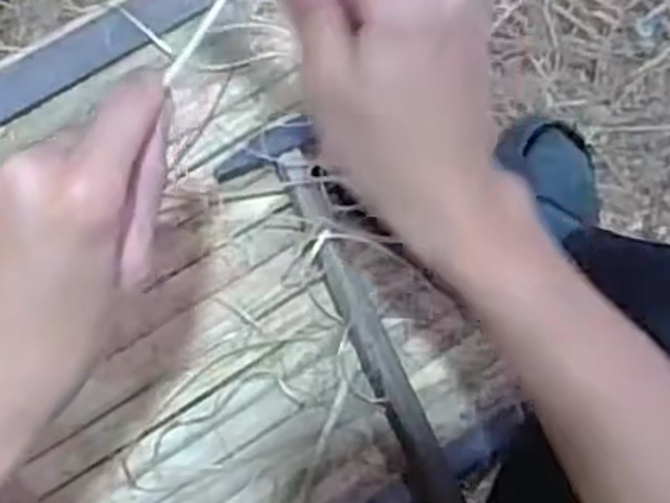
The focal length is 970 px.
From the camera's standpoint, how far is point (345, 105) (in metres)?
0.380

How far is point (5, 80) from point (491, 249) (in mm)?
303

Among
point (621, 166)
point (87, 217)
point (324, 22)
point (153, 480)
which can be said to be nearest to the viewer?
point (87, 217)

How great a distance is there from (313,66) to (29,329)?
14.7 cm

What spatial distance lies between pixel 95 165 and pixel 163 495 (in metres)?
0.282

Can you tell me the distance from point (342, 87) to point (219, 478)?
0.861 ft

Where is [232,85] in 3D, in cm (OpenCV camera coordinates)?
(-6.0, -9.5, 56.7)

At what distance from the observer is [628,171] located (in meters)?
0.990

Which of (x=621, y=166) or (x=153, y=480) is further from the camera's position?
(x=621, y=166)

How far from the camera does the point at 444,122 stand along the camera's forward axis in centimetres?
37.8

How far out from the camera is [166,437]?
53.4 cm

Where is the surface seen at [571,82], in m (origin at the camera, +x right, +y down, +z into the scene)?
(0.229, -0.164, 0.992)

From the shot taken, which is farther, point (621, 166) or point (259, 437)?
point (621, 166)

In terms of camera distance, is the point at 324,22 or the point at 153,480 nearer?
the point at 324,22

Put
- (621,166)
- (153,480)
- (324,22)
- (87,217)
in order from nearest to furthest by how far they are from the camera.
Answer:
(87,217) < (324,22) < (153,480) < (621,166)

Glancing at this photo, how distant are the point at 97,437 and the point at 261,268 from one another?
135 mm

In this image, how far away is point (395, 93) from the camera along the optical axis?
0.371m

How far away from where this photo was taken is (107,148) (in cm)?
31.0

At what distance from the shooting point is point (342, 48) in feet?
1.207

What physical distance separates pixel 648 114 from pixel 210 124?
0.581 m

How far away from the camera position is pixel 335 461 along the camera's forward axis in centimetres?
55.7

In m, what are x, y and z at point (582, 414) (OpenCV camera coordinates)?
(0.098, 0.065, 0.390)

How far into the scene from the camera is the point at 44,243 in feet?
0.988
